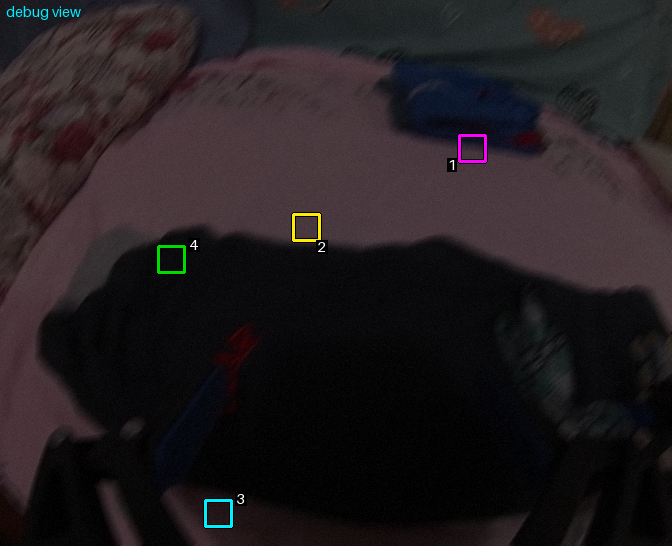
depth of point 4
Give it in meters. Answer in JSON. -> {"result_m": 0.161}
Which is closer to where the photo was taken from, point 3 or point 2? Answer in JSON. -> {"result": "point 3"}
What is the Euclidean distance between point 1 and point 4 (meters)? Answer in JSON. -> {"result_m": 0.386}
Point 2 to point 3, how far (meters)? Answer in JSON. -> {"result_m": 0.205}
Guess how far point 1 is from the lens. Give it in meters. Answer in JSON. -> {"result_m": 0.365}
